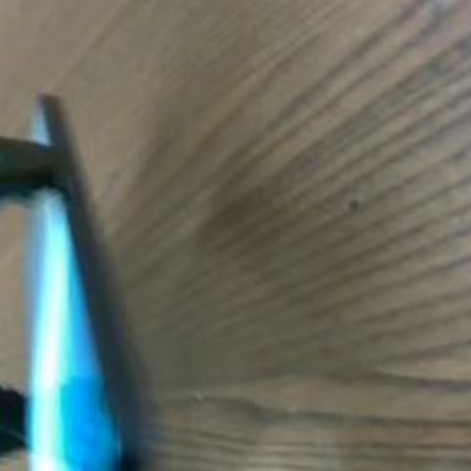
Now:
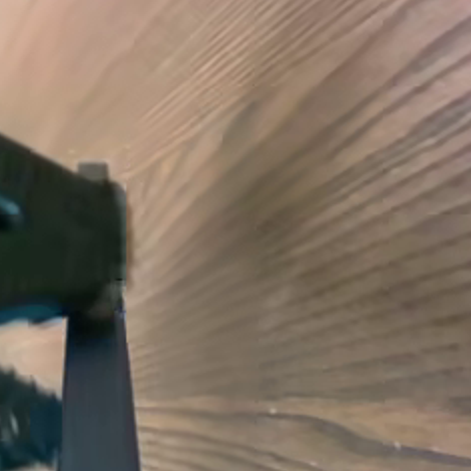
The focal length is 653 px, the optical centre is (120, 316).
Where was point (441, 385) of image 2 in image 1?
[320, 361]
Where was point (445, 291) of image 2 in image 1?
[318, 289]
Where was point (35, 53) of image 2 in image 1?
out of view
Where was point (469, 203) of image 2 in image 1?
[329, 221]
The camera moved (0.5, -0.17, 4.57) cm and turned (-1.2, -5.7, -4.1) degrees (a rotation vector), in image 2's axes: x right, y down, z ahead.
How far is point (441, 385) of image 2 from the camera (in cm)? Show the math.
Same point in image 1: (320, 361)
Lens distortion: small
Corrected for the turn = (320, 361) rotated by (1.2, 5.7, 4.1) degrees = (390, 366)
Disparity in x = 390 − 441 = -51 px
Pixels from centre = 390 − 120 = 270 px
Depth = (focal length × move right − pixels from centre × move ahead) ÷ disparity = (653 × 0.5 − 270 × 4.57) ÷ (-51) = (326.5 − 1233.9) ÷ (-51) = -907.4 ÷ (-51) = 17.8 cm
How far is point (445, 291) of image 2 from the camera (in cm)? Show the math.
Same point in image 1: (318, 289)
Lens distortion: small
Corrected for the turn = (318, 289) rotated by (1.2, 5.7, 4.1) degrees = (394, 291)
Disparity in x = 394 − 445 = -51 px
Pixels from centre = 394 − 120 = 274 px
Depth = (focal length × move right − pixels from centre × move ahead) ÷ disparity = (653 × 0.5 − 274 × 4.57) ÷ (-51) = (326.5 − 1252.18) ÷ (-51) = -925.68 ÷ (-51) = 18.2 cm
